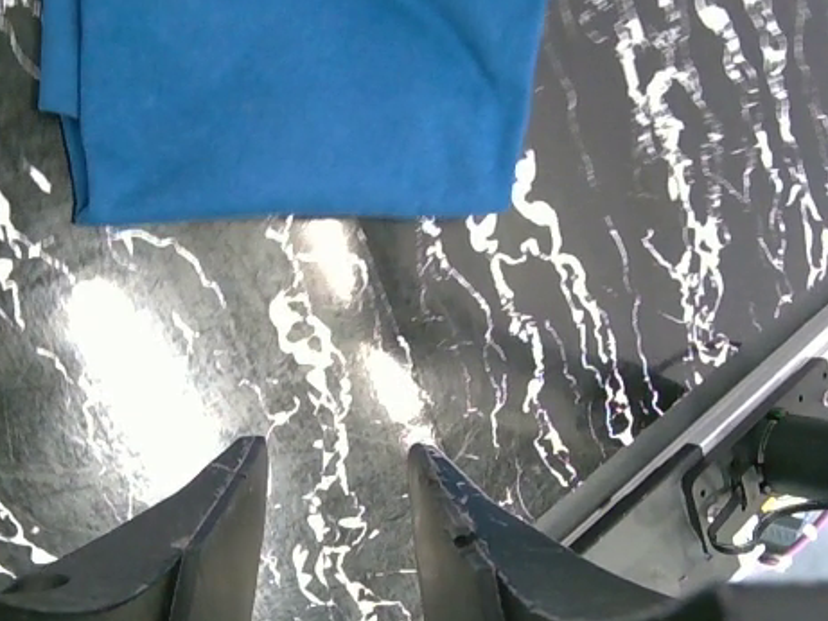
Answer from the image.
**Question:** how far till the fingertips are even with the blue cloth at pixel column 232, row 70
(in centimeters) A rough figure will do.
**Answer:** 21

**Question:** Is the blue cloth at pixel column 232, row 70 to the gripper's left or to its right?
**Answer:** left

